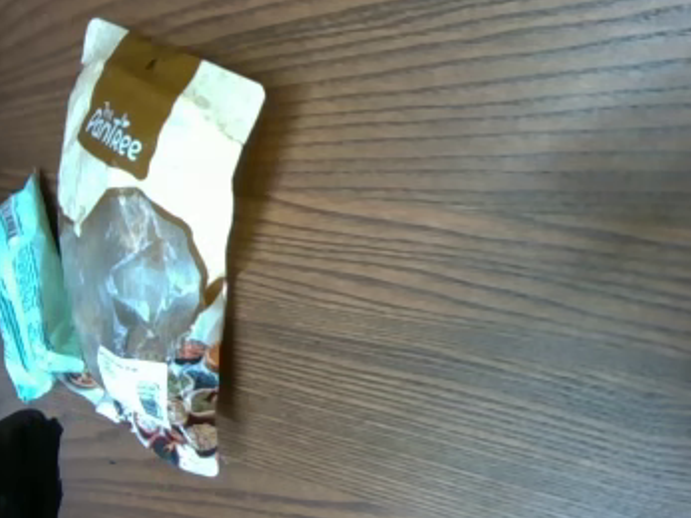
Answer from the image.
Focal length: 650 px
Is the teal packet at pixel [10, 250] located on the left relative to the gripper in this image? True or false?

True

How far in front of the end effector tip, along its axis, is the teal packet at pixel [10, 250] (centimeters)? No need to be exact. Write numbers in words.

Twenty-seven centimetres

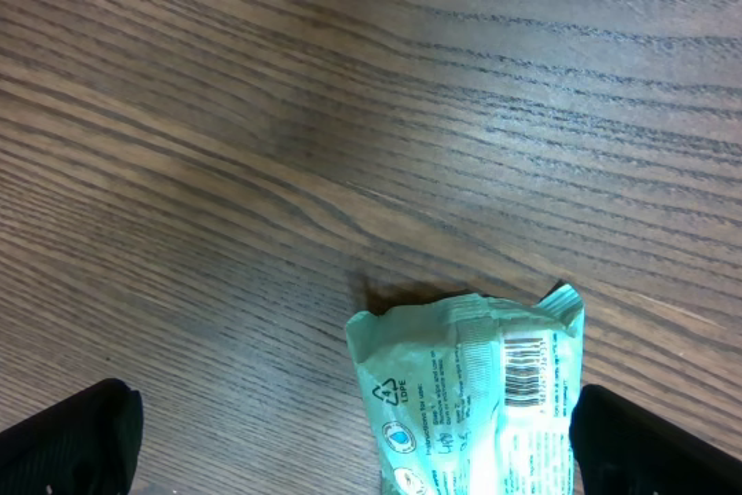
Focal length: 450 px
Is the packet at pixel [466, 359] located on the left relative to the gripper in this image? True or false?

False

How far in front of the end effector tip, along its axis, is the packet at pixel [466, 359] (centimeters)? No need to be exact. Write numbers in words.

Five centimetres

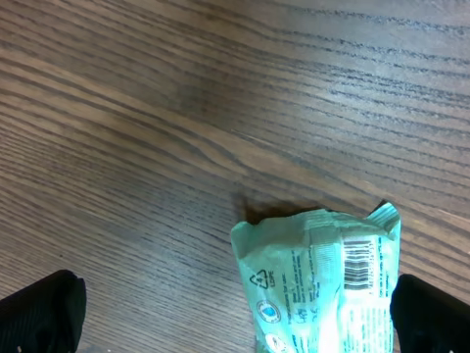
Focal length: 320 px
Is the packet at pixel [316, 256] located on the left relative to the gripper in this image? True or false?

False

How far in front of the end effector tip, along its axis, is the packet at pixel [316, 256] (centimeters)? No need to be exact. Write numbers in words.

Five centimetres

